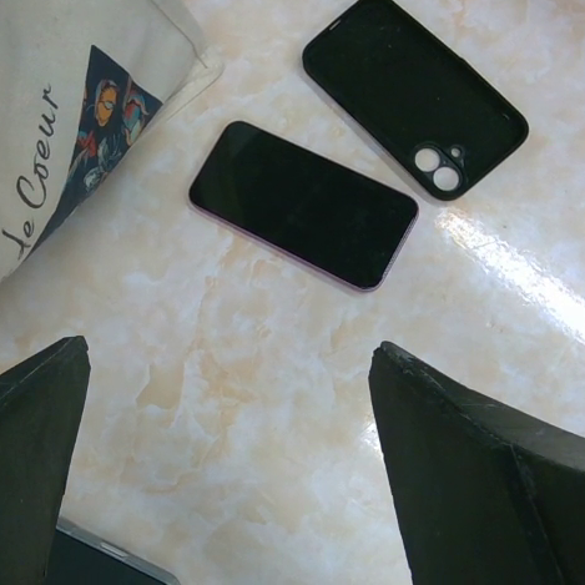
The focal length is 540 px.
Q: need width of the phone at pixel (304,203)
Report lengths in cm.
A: About 6.9 centimeters.
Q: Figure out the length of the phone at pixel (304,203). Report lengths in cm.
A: Somewhere around 14.5 centimeters.
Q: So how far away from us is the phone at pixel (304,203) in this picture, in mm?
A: I'd say 367 millimeters.
